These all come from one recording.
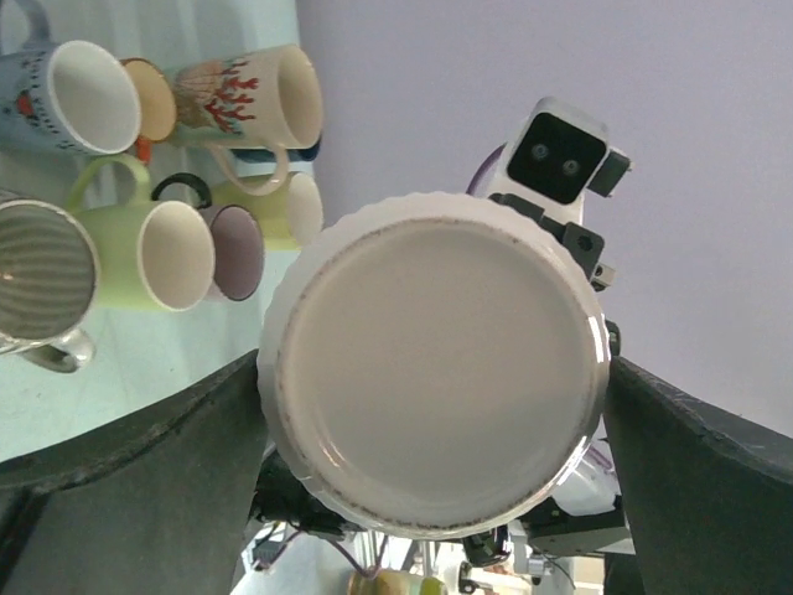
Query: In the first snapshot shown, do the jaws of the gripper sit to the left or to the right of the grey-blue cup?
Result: right
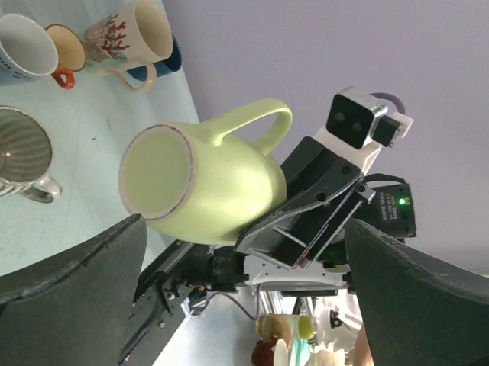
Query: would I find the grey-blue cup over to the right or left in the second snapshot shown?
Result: left
